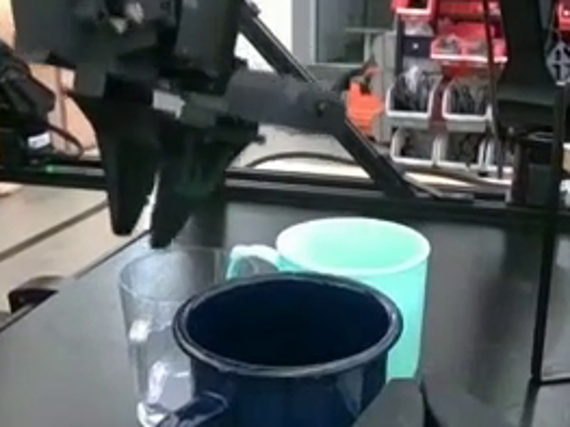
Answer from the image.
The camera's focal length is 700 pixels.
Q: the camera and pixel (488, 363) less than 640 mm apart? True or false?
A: True.
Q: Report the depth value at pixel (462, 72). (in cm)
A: About 240.9 cm.
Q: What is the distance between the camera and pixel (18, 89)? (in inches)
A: About 32.9 in.
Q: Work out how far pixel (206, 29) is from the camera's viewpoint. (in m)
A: About 0.342 m.
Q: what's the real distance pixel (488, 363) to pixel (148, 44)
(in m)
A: About 0.288 m.
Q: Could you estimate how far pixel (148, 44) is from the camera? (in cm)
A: About 33.2 cm.
